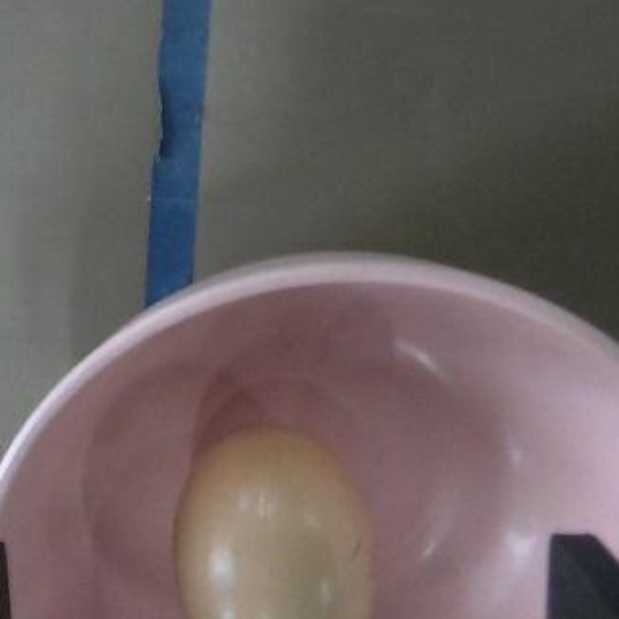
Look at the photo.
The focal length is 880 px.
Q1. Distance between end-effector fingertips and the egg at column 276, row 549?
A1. ~2.2 centimeters

